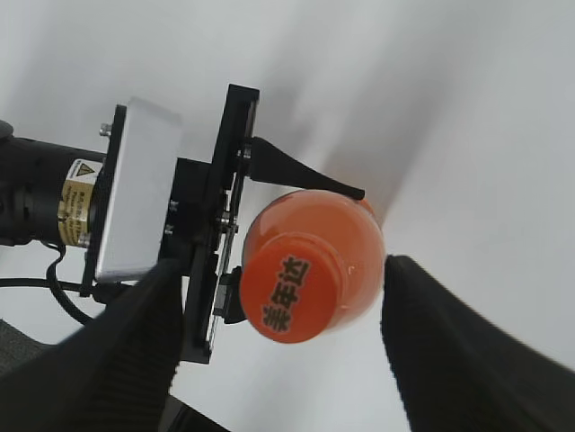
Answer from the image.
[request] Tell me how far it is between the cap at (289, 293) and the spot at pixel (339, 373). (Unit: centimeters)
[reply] It's about 26.4 centimeters.
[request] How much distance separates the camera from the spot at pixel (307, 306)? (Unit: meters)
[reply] About 0.125 meters.
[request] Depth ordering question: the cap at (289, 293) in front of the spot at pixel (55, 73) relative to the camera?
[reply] Yes.
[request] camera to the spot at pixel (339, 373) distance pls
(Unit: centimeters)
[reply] About 36.1 centimeters.
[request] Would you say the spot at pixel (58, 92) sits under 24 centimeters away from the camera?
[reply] No.
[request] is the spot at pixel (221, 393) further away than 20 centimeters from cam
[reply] Yes.
